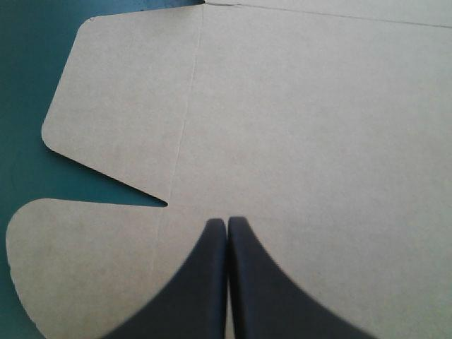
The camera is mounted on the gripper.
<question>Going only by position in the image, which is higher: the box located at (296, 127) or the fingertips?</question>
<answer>The box located at (296, 127).</answer>
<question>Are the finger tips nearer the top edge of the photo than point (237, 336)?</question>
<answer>Yes.</answer>
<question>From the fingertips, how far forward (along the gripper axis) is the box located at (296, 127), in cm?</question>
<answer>14.2 centimetres.</answer>
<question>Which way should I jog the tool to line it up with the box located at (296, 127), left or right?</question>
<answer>Right.</answer>
